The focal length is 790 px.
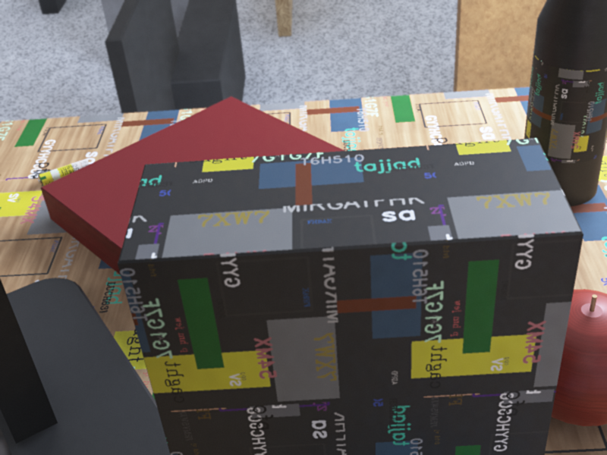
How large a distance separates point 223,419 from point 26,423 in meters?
0.192

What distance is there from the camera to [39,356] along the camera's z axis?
510 mm

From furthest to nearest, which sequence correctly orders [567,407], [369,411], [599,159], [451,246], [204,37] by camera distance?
[204,37], [599,159], [567,407], [369,411], [451,246]

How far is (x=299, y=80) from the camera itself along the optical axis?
101.79 inches

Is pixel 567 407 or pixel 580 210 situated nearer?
pixel 567 407

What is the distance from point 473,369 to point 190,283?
0.111 metres

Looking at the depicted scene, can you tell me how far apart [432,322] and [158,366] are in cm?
10.1

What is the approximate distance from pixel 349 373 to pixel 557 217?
0.310 ft

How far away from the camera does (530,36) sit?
5.559 feet

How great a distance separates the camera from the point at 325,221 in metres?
0.273

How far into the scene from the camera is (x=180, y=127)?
0.690 meters

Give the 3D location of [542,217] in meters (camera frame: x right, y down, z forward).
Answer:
(0.080, -0.003, 0.266)

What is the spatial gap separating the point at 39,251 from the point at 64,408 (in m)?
0.179

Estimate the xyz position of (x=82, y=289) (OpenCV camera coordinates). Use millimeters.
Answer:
(-160, 45, 576)

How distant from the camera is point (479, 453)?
0.327 meters

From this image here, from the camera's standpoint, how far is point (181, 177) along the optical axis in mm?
302

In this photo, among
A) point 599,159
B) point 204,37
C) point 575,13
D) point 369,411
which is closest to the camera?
point 369,411

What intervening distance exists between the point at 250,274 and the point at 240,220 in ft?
0.069

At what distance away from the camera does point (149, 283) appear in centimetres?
26.9

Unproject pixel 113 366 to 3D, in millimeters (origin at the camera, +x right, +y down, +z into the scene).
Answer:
(-119, 87, 498)

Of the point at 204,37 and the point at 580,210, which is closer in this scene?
the point at 580,210

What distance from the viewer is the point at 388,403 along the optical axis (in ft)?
1.008

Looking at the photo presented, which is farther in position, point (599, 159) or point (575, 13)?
point (599, 159)
